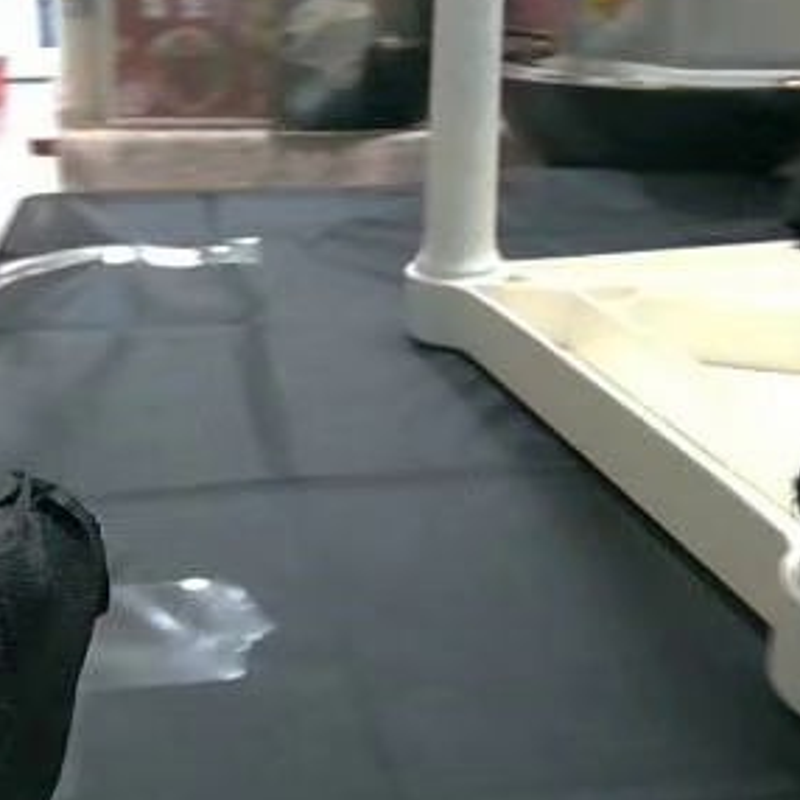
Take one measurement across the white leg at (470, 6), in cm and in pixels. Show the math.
True span ≈ 3.2 cm
Edge pixels: (435, 4), (502, 9)
Apparent span = √((502 − 435)² + (9 − 4)²) = 67 px
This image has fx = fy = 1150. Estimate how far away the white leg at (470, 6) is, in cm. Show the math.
Depth = focal length × true span / apparent span = 1150 × 3.2 / 67 = 54.9 cm
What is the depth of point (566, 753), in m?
0.29
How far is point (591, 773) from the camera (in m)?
0.28
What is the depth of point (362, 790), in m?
0.28
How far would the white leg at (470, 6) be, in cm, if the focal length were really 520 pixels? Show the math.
Depth = focal length × true span / apparent span = 520 × 3.2 / 67 = 24.8 cm
